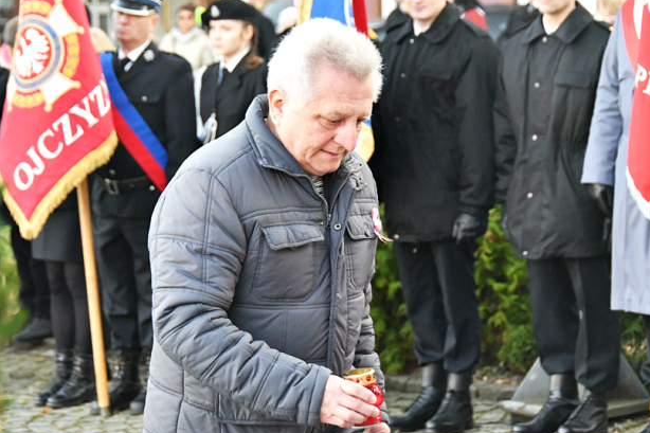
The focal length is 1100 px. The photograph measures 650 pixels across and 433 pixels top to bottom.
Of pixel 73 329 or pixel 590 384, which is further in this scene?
pixel 73 329

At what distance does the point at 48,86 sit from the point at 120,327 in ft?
4.94

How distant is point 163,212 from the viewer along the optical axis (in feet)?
8.85

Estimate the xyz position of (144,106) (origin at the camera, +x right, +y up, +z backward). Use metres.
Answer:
(-1.06, 0.65, -6.48)

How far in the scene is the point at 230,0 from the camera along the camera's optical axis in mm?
6412

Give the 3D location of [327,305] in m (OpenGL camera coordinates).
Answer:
(0.01, -0.22, -2.76)

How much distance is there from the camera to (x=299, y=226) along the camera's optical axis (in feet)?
8.90

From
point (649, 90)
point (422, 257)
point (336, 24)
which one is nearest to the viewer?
point (336, 24)

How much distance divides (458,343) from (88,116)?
2423 mm

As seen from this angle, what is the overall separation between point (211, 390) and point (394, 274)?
158 inches

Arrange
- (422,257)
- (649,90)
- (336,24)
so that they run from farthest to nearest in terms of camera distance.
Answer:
(422,257), (649,90), (336,24)

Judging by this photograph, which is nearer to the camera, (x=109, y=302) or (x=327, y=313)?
(x=327, y=313)

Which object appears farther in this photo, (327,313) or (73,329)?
(73,329)

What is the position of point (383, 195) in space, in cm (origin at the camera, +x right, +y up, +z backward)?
(32, 12, -602)

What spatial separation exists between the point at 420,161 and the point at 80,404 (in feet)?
8.50

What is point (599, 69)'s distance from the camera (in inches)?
217

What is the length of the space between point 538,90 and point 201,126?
214cm

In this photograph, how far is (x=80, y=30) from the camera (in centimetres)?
635

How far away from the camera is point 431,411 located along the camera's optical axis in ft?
19.3

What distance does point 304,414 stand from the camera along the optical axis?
2521mm

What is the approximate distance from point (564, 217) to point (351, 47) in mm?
3039

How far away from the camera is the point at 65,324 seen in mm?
6865

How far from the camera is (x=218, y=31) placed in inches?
252
